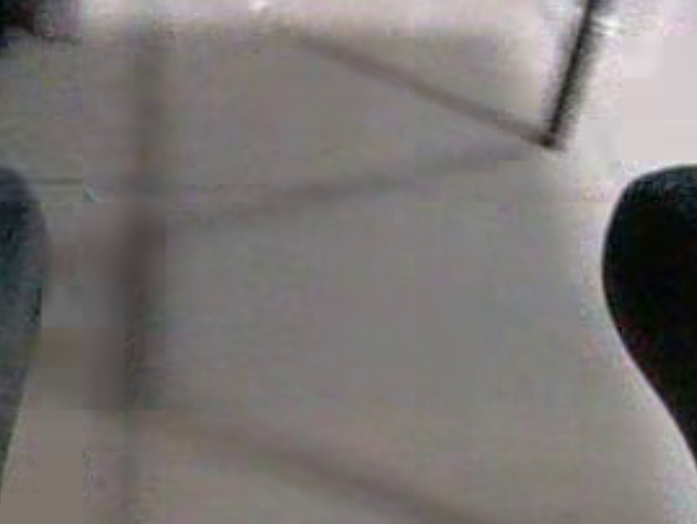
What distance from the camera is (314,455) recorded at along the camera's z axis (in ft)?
2.98

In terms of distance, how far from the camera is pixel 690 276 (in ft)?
0.30

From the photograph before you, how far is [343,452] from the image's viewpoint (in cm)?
91.4

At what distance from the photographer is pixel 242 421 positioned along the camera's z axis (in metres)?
0.92

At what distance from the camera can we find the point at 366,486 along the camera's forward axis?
0.90 m

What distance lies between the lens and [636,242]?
0.10 meters

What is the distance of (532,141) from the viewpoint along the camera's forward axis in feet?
4.01

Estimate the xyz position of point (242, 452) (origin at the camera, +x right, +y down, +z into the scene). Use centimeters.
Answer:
(-9.2, 15.9, 90.2)

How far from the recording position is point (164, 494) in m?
0.87

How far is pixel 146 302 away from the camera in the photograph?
39.21 inches
